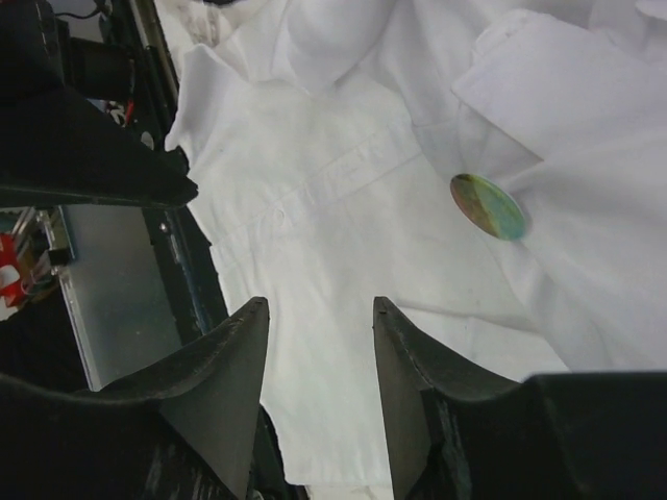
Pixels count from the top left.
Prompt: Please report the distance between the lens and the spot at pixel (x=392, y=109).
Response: ~26.6 centimeters

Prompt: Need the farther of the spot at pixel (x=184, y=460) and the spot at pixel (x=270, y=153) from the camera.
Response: the spot at pixel (x=270, y=153)

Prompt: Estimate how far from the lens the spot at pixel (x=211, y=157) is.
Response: ~40.7 centimeters

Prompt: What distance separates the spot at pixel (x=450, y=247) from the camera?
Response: ~25.6 centimeters

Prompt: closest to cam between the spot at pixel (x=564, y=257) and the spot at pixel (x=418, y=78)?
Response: the spot at pixel (x=564, y=257)

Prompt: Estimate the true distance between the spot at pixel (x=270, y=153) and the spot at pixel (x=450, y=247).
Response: ~17.9 centimeters

